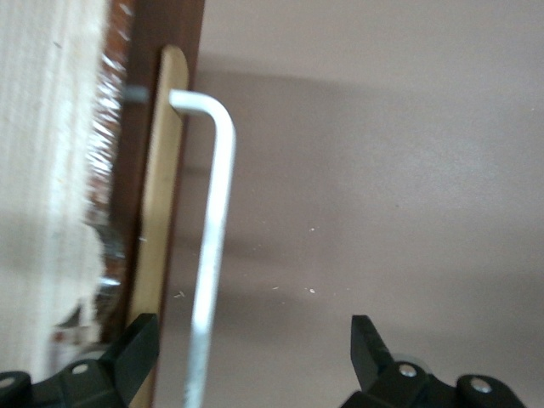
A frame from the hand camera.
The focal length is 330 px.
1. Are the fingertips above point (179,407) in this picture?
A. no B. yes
B
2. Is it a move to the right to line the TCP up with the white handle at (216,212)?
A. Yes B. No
B
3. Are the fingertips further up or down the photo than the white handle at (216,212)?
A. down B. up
A
